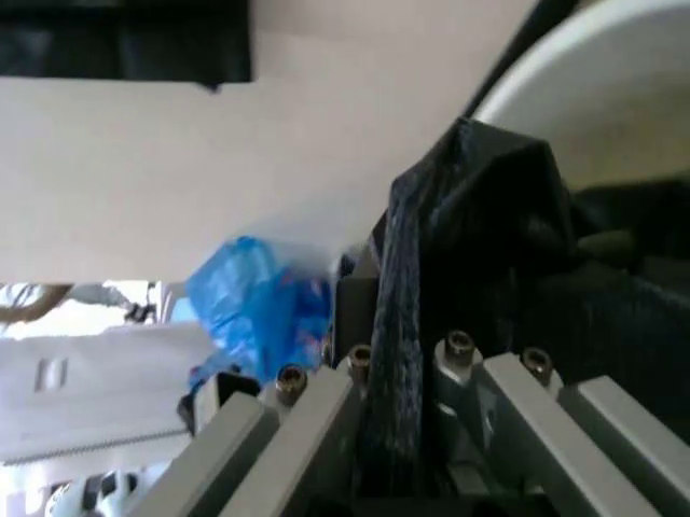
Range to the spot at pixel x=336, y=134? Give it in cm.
53.2 cm
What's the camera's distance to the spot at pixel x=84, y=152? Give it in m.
0.459 m
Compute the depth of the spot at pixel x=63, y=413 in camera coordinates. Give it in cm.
106.9 cm
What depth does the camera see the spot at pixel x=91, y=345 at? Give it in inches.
45.2 in
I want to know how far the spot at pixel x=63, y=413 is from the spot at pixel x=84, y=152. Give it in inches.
36.4 in
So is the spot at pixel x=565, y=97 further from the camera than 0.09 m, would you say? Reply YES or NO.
YES
